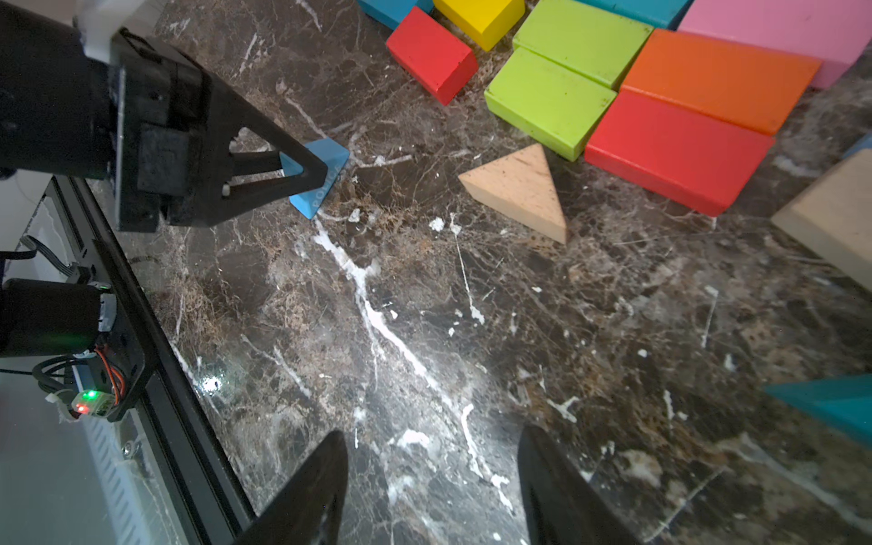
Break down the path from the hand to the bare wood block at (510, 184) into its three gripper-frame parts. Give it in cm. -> right 3.3; up 5.8; forward 8.0
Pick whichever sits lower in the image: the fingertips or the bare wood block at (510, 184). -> the fingertips
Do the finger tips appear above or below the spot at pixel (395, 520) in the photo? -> above
